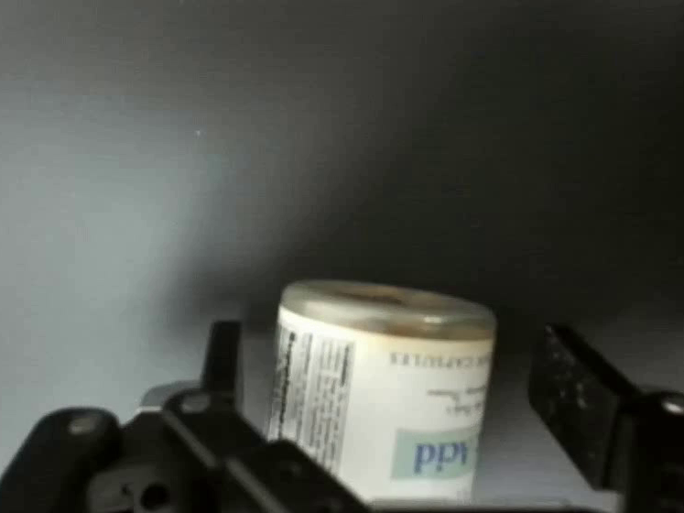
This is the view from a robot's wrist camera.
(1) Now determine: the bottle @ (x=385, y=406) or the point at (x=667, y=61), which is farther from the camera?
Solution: the point at (x=667, y=61)
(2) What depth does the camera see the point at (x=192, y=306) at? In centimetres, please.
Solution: 18.6 centimetres
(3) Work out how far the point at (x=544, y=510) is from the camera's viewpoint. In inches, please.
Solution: 3.9 inches
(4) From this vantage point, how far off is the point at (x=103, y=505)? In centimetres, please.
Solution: 10.4 centimetres
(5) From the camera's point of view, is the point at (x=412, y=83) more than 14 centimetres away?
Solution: yes
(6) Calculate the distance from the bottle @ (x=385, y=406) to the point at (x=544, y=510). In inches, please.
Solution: 1.7 inches
